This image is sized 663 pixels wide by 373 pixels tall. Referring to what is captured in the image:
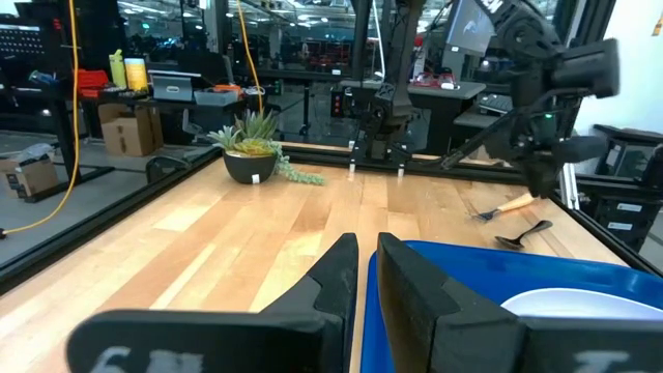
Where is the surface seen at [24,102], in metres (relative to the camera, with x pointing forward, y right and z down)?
(2.103, -1.965, -0.553)

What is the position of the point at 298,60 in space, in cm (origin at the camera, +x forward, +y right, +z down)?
(355.4, -37.9, -136.7)

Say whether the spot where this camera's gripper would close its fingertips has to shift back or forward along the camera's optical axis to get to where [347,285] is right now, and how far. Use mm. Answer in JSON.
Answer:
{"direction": "back", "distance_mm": 40}

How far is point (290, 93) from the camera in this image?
3.60 m

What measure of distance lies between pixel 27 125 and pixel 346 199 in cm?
416.9

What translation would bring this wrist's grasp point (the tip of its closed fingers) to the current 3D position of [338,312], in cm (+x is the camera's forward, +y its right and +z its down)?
(-5.1, -0.9, 0.2)

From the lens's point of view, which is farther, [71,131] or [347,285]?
[71,131]

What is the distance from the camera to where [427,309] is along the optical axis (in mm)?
61

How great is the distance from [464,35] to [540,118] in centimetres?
78.5

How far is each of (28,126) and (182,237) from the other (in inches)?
161.93

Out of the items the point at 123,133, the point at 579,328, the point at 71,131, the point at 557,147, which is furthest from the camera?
the point at 123,133

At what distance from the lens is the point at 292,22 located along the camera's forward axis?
3.46 meters

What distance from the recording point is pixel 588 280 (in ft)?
1.36

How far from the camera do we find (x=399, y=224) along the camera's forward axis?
539 millimetres

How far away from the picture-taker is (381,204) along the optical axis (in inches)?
23.98

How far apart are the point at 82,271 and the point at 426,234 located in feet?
1.48

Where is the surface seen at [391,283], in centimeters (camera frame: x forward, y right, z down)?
(8.4, 1.4, 2.4)

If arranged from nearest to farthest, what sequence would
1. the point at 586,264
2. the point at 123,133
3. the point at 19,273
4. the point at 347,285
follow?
1. the point at 347,285
2. the point at 19,273
3. the point at 586,264
4. the point at 123,133

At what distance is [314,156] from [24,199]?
8.532 feet

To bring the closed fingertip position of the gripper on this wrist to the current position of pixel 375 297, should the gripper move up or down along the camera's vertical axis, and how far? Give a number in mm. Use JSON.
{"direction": "down", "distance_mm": 98}

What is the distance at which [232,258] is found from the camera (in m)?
0.42

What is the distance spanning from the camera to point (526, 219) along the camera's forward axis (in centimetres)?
59.2

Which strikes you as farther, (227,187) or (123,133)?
(123,133)

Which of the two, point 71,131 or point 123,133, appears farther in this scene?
point 123,133

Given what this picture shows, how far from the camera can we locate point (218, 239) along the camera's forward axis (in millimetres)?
461

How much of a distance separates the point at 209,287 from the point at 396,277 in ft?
1.12

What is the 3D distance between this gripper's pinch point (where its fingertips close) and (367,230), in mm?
409
